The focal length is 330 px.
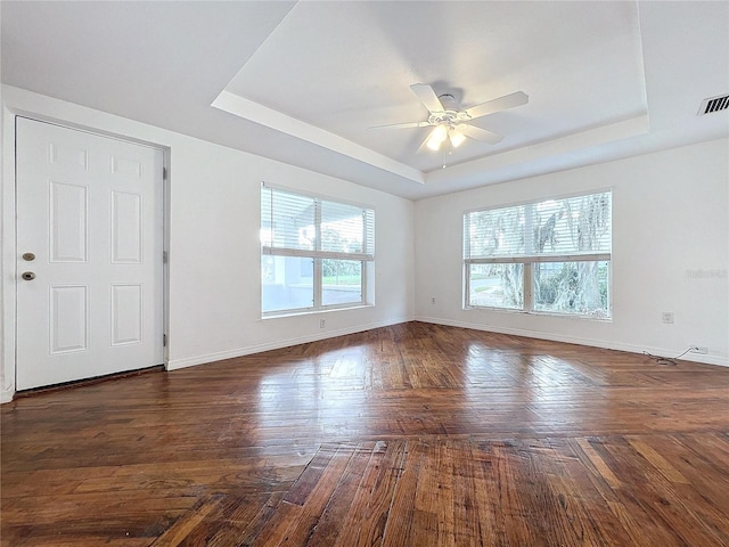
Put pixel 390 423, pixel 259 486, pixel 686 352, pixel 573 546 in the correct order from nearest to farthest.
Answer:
pixel 573 546, pixel 259 486, pixel 390 423, pixel 686 352

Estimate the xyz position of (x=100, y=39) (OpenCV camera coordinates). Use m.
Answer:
(-1.53, -1.36, 1.89)

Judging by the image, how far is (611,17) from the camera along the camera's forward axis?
6.23 ft

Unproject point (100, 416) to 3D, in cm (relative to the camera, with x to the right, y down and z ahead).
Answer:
(-173, 94, 213)

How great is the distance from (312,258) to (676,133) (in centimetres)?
412

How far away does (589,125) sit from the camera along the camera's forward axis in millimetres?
3324

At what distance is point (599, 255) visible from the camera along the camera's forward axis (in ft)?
13.2

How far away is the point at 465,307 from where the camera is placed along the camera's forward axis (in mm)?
5375

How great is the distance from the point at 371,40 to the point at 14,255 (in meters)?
3.02

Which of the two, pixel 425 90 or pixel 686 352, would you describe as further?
pixel 686 352

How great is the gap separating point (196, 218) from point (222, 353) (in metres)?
1.44

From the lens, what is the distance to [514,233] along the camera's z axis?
15.8 feet

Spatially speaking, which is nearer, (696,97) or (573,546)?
(573,546)

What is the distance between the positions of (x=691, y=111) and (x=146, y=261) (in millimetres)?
4966

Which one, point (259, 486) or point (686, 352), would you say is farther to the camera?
point (686, 352)

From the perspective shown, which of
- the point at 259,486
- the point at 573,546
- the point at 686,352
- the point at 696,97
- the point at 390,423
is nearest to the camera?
the point at 573,546

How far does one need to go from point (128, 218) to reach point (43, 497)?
230 centimetres

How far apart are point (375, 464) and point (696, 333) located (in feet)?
12.8

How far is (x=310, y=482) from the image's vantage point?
148cm

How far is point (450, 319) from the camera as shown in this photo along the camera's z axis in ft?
18.2

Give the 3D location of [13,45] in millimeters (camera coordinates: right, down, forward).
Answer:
(-2080, -1352, 1925)

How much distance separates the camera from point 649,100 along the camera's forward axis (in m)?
2.57

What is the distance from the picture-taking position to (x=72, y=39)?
1882 mm
